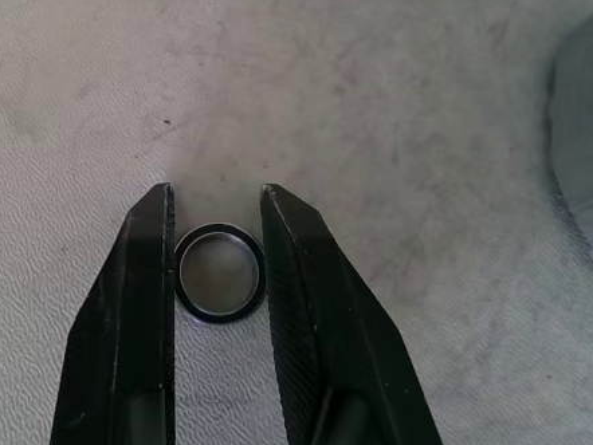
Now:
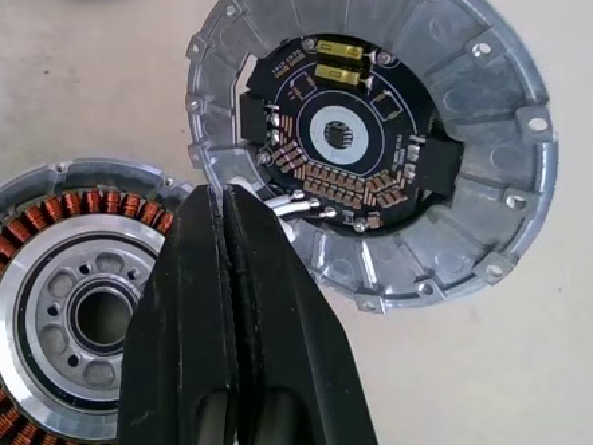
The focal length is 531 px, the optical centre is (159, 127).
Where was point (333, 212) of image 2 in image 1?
out of view
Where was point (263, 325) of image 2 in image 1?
on the gripper
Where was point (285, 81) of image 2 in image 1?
out of view
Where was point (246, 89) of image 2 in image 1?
out of view
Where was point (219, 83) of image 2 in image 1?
out of view
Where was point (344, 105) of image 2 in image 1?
out of view
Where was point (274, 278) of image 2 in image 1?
on the gripper
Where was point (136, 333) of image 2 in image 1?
on the gripper
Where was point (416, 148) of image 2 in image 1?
out of view
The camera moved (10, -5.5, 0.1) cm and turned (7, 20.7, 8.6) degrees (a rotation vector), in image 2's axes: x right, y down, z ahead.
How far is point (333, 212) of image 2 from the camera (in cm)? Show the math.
Match in image 1: out of view, so can't triangulate
Depth ~ 11.8 cm
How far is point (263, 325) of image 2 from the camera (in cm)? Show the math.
Match in image 1: it moves with the camera, so can't triangulate
Depth ~ 6.5 cm
